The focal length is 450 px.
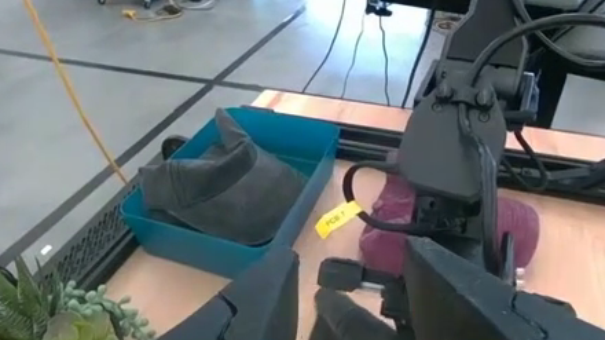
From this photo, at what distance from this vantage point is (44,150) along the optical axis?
2.299 metres

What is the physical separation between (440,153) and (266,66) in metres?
2.879

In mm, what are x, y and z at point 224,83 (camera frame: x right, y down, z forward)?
(-497, -555, 2860)

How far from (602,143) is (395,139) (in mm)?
315

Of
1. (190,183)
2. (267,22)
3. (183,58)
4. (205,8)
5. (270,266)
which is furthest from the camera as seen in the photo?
(205,8)

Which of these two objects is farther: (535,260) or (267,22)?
(267,22)

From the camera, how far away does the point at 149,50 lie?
336.8cm

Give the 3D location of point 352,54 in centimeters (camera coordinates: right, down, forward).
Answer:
(35.6, -81.6, 315.0)

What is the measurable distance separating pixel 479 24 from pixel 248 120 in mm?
390

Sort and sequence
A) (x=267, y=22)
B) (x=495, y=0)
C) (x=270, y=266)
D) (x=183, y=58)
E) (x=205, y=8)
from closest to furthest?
1. (x=270, y=266)
2. (x=495, y=0)
3. (x=183, y=58)
4. (x=267, y=22)
5. (x=205, y=8)

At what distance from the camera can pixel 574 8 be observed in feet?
2.616

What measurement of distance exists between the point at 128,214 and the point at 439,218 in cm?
32.8

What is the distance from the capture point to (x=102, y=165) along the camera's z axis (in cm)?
217.7

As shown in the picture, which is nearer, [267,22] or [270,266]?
[270,266]

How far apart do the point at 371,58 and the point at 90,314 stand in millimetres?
2946

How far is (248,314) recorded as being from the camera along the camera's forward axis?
0.222 ft

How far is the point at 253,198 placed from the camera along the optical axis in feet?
1.570

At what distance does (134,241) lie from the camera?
52.1 cm

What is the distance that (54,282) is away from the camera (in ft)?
1.208

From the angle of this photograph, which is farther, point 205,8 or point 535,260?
point 205,8

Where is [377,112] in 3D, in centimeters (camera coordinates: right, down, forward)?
(12.9, -9.9, 76.3)

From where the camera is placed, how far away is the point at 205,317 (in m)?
0.067

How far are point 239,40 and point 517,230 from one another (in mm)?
3258
